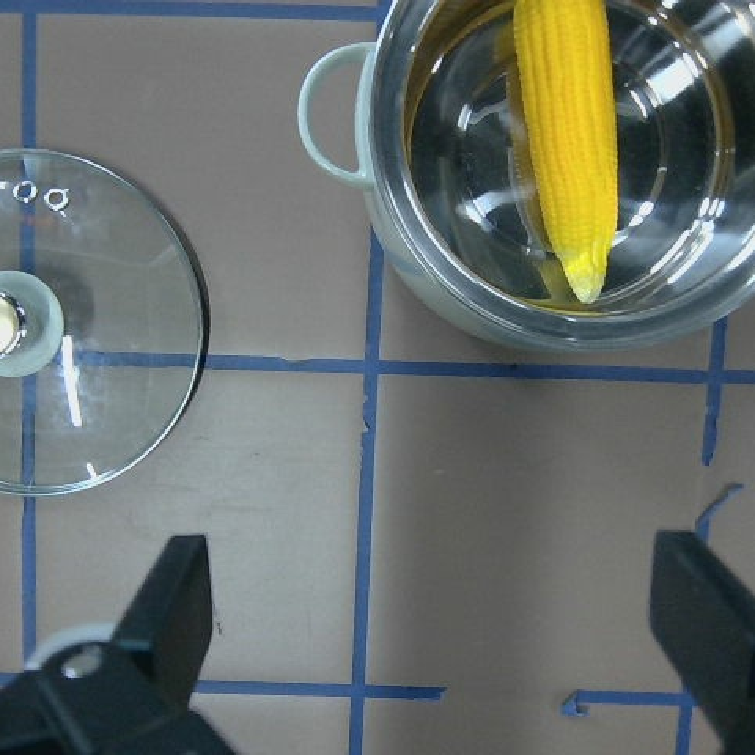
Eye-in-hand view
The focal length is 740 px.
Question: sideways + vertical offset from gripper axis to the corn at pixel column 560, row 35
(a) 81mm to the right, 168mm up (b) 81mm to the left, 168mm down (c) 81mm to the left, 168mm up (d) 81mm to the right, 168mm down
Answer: (a)

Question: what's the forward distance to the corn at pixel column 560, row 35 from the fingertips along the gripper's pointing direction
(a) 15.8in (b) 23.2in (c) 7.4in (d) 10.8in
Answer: (d)

